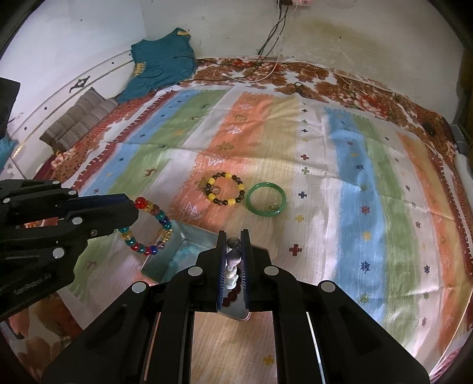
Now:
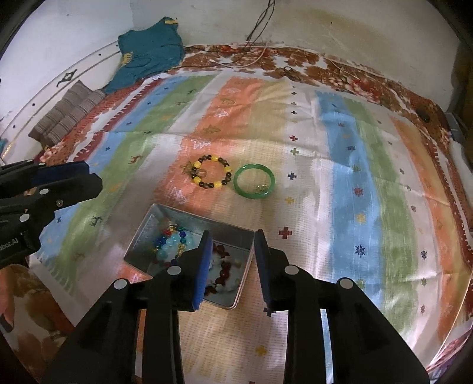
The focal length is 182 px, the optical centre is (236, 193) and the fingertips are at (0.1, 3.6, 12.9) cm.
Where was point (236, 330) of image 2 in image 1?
[245, 340]
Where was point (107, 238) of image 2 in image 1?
[121, 249]
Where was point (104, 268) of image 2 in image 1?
[117, 278]
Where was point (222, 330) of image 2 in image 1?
[232, 340]
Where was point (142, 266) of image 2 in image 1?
[156, 277]
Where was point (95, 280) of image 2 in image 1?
[107, 288]
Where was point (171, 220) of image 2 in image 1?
[185, 235]
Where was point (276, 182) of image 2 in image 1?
[287, 200]
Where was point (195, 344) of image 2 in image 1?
[206, 353]
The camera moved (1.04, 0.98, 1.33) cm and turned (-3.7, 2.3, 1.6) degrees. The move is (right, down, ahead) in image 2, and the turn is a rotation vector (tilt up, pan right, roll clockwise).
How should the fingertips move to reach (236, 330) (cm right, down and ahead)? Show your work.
In image 1: (245, 340)
Lens distortion: too large to triangulate
Depth ~ 18.1 cm
Right of the camera ~ 0.0 cm
Down from the camera ~ 17.2 cm
From the fingertips = (right, down, depth) - fingertips = (0.0, 17.2, 18.1) - (0.1, 3.6, 12.9) = (-0.1, 13.6, 5.2) cm
If I closed now, would that point be between the fingertips? no
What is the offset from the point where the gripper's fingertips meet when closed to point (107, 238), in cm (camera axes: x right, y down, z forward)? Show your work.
In image 1: (121, 249)
Lens distortion: too large to triangulate
Depth ~ 24.8 cm
Right of the camera ~ -22.1 cm
Down from the camera ~ 7.8 cm
From the fingertips = (right, down, depth) - fingertips = (-22.1, 7.8, 24.8) - (0.1, 3.6, 12.9) = (-22.2, 4.2, 11.9) cm
If I closed now, would that point be between the fingertips? no
